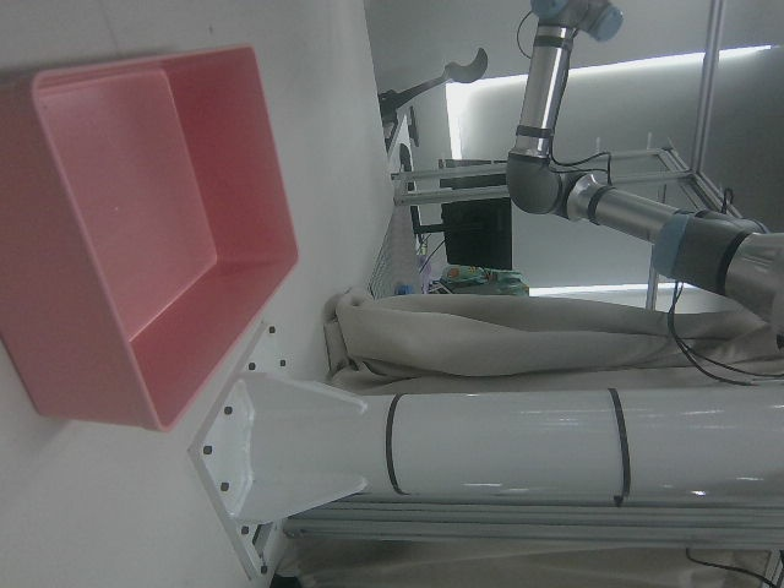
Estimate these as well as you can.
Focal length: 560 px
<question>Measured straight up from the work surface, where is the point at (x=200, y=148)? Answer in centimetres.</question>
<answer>1.8 cm</answer>
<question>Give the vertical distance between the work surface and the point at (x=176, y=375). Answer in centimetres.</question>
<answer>7.5 cm</answer>
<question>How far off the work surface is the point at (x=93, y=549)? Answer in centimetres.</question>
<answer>0.0 cm</answer>
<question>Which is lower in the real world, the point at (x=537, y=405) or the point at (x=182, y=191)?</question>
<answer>the point at (x=182, y=191)</answer>
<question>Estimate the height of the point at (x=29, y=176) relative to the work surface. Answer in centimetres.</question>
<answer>8.0 cm</answer>
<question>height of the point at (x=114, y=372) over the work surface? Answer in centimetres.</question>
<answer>8.2 cm</answer>
